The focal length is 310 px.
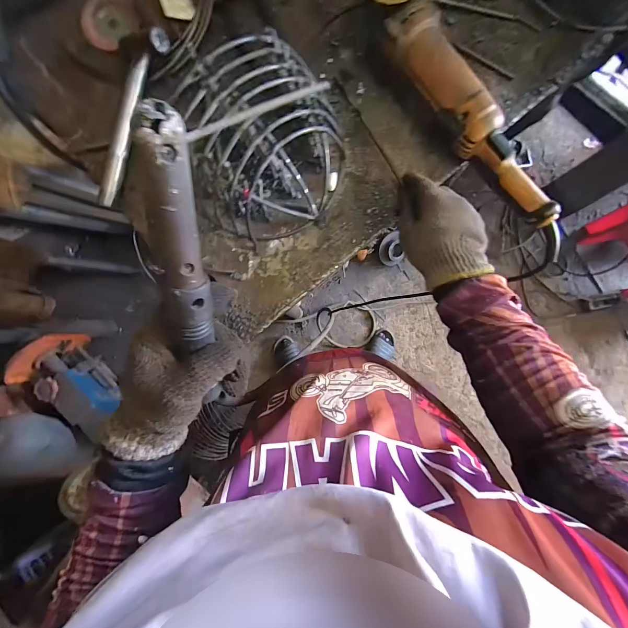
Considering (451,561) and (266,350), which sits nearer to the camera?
(451,561)

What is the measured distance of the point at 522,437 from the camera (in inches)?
11.50

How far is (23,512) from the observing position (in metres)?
1.090

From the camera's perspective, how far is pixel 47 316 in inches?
34.15

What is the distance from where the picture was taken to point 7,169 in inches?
31.09

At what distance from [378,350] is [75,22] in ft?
3.827

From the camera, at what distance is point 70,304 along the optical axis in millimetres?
1087

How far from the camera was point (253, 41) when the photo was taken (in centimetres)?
34.4

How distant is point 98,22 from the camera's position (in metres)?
0.436

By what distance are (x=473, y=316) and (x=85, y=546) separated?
0.421 m

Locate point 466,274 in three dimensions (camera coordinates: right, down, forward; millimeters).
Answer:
(167, -43, 334)

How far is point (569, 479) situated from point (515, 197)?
0.315 meters

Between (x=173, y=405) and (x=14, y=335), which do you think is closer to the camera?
(x=173, y=405)

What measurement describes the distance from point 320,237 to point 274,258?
6.9 centimetres

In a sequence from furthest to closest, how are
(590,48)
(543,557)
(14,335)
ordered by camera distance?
(14,335), (590,48), (543,557)

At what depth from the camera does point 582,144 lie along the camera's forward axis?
4.098ft

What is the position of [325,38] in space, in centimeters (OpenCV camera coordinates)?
(1.7, -39.9, 44.1)

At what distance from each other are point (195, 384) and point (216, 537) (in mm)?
102

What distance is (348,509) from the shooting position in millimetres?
176

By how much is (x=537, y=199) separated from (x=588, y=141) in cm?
133.5

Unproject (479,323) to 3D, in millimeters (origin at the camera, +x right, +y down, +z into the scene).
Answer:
(177, 10, 326)

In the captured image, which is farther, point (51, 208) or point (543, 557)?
point (51, 208)

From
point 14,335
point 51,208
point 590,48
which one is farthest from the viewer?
point 51,208
